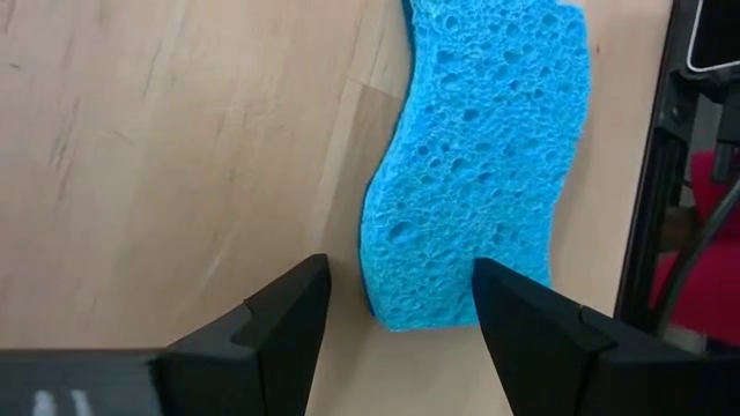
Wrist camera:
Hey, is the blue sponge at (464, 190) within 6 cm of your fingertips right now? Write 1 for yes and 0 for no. 1
